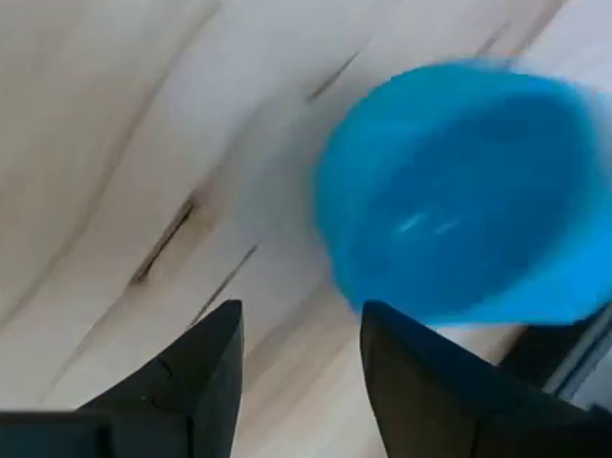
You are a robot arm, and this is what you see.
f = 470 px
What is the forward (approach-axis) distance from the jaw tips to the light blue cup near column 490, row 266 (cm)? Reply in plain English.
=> In the gripper's forward direction, the gap from the tips to the light blue cup near column 490, row 266 measures 1.2 cm.
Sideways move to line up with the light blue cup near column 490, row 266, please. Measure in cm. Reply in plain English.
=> Relative to the jaws, the side-to-side position of the light blue cup near column 490, row 266 is 4.7 cm to the right.
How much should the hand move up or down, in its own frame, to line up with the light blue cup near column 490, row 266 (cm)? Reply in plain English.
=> In the gripper frame, the vertical correction needed to align with the light blue cup near column 490, row 266 is 0.9 cm up.
